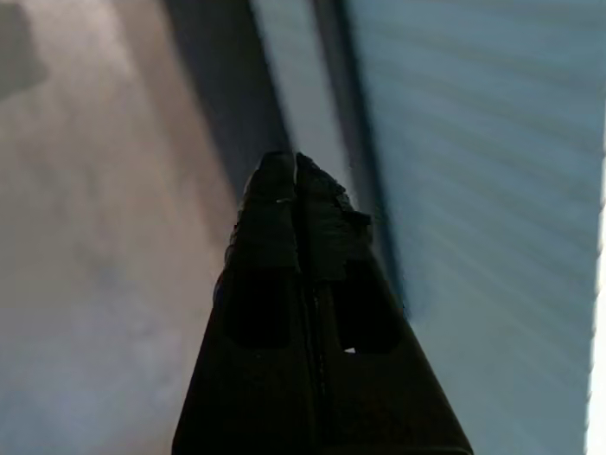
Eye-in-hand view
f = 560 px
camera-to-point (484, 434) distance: 38.4 cm
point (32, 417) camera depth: 62.2 cm
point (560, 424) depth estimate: 28.6 cm
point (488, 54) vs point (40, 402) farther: Point (40, 402)
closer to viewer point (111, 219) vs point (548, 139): Point (548, 139)
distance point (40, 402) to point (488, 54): 61.7 cm
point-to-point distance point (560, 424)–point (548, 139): 15.7 cm
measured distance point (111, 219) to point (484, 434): 39.8 cm
